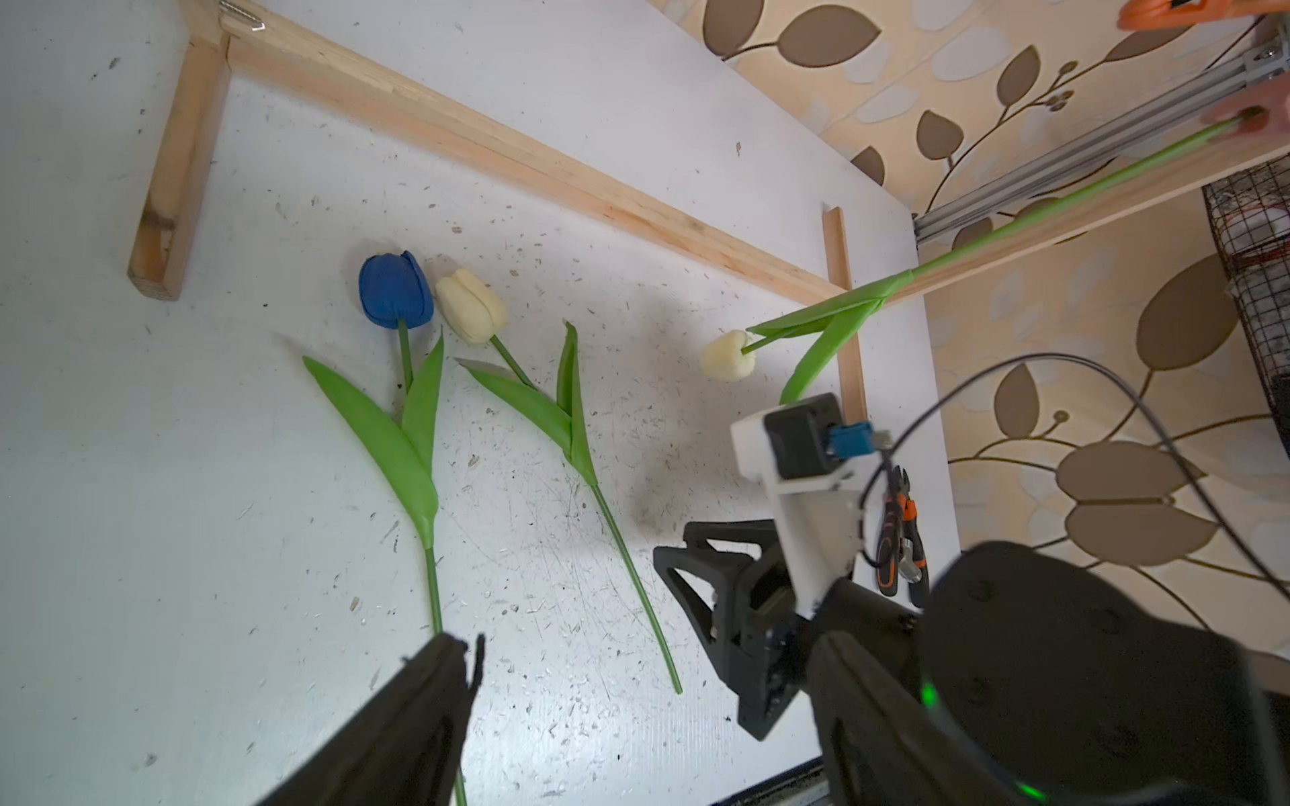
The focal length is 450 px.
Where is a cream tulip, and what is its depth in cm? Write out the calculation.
Location: (471, 306)
Endpoints: (449, 325), (488, 286)
Apparent span = √((488 - 449)² + (325 - 286)²) = 55 px
Actual span ≈ 3.5 cm
Distance = focal length × actual span / apparent span = 450 × 3.5 / 55 = 28.6 cm
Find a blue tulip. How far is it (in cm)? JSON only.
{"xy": [395, 289], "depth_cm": 26.3}
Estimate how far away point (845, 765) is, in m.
0.082
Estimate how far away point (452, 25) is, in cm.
34.2
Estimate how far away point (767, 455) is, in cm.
22.6
